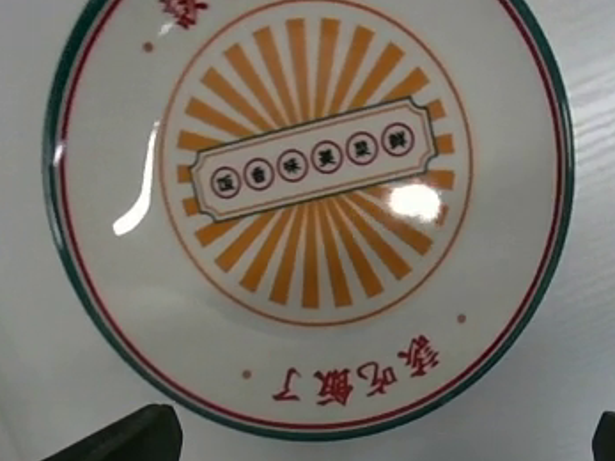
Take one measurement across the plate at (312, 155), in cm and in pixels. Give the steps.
Physical span ≈ 20.2 cm
Opposite edges: (45, 164), (571, 164)
Span in pixels = 571 - 45 = 526 px
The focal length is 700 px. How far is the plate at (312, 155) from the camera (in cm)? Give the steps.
Distance = focal length · physical span / span in pixels = 700 · 20.2 / 526 = 26.9 cm
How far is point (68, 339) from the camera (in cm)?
30.2
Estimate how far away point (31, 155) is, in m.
0.29
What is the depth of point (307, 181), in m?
0.27
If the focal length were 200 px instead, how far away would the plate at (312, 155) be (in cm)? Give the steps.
Distance = focal length · physical span / span in pixels = 200 · 20.2 / 526 = 7.7 cm
